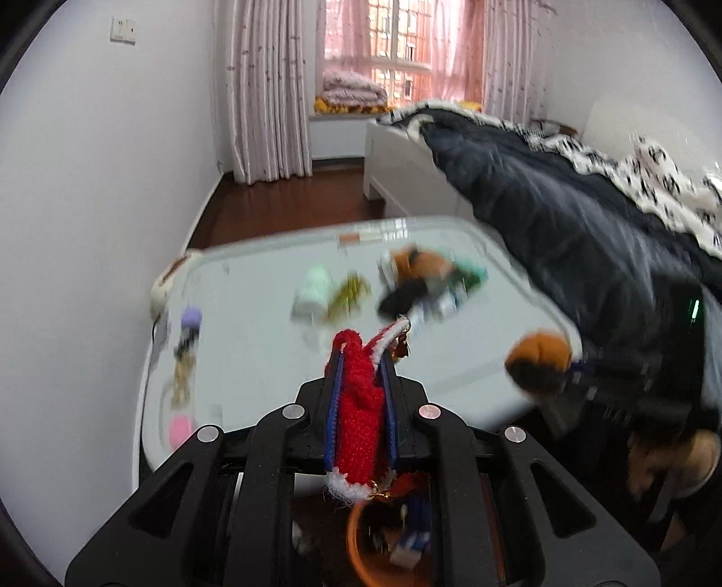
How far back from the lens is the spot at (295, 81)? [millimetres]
1408 millimetres
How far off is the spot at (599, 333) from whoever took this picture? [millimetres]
351 millimetres
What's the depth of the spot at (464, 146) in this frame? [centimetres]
67.1 centimetres
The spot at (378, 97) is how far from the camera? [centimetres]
174.8 centimetres
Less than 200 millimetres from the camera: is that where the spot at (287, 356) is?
Nope
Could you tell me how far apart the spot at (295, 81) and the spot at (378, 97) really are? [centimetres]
66.9 centimetres
